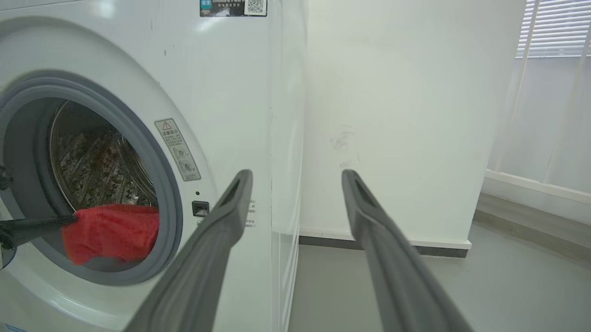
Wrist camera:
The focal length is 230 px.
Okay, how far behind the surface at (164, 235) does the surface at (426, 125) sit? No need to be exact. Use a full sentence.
The surface at (426, 125) is more remote from the camera than the surface at (164, 235) by 485 mm.
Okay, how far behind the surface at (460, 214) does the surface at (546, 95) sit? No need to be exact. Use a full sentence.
The surface at (546, 95) is more remote from the camera than the surface at (460, 214) by 157 mm.
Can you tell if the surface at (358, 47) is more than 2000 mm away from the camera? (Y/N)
N
